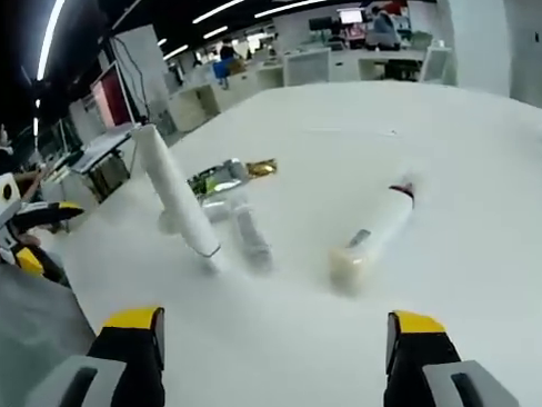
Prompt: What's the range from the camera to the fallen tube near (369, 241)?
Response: 206 mm.

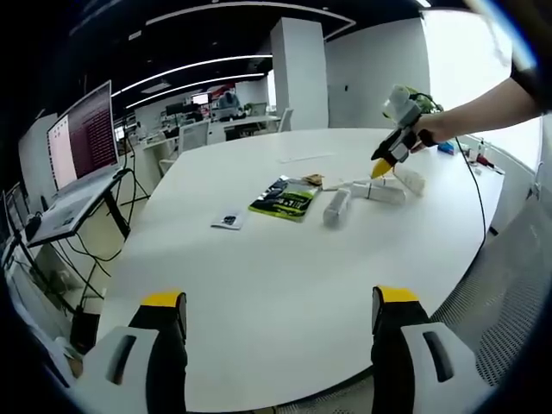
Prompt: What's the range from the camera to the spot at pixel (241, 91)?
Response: 5041 mm.

